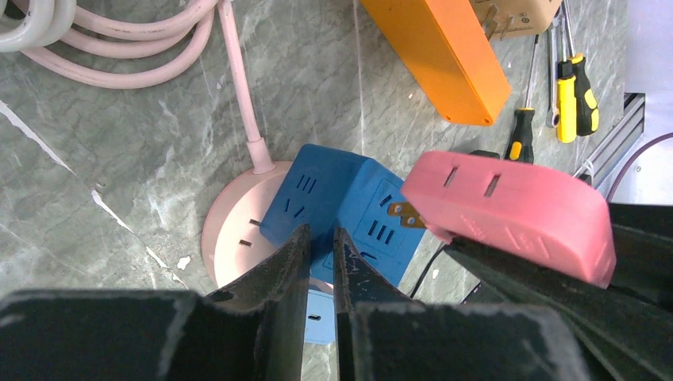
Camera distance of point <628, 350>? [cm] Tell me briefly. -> The distance from the camera to point <628, 350> is 8.1 cm.
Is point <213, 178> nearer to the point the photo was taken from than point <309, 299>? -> no
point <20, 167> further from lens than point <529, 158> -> no
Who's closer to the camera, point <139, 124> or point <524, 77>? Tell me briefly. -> In the depth comparison of point <139, 124> and point <524, 77>, the closer one is point <139, 124>.
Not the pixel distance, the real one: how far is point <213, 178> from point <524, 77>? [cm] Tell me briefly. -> Point <213, 178> and point <524, 77> sit about 32.3 cm from each other.
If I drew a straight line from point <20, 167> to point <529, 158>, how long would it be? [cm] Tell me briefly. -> A straight line from point <20, 167> to point <529, 158> would be 39.5 cm long.
